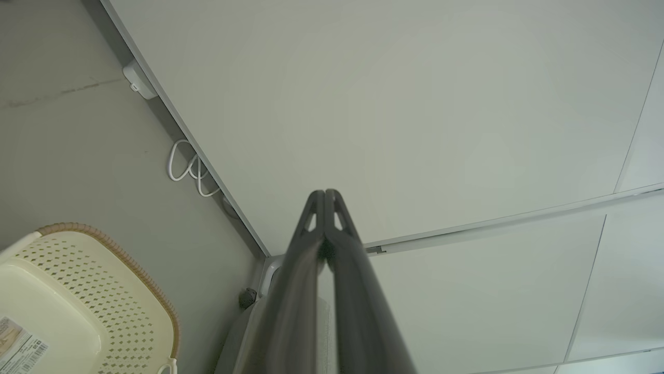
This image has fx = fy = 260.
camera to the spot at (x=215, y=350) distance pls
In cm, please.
69.1 cm.

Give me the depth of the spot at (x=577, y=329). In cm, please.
109.9 cm.

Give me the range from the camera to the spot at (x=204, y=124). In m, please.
0.691 m.

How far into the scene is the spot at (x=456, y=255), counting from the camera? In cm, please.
90.0 cm.

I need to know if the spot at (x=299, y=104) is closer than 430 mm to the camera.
No.

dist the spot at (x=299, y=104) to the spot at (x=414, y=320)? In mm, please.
1063 mm.

